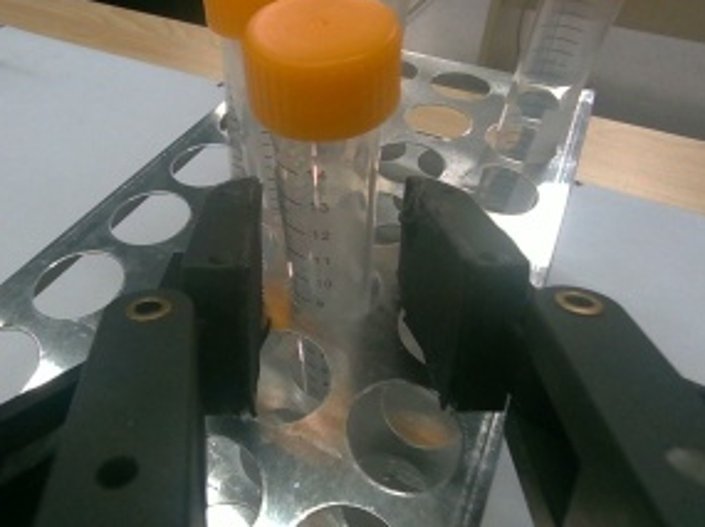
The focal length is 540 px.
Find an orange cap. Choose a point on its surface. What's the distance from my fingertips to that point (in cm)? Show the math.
Where the fingertips would meet: pixel (336, 261), depth ≈ 11.2 cm
Orange cap: pixel (322, 40), depth ≈ 6.7 cm
Forward = object depth - fingertip depth = 6.7 - 11.2 = -4.5 cm
Right of the fingertips ≈ -0.5 cm
Down from the fingertips ≈ -3.0 cm
Total distance = √(forward² + right² + down²) = √((-4.5)² + (-0.5)² + (-3.0)²) = 5.4 cm
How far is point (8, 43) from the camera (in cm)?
37.4
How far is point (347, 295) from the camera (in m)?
0.102
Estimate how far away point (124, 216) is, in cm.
12.8
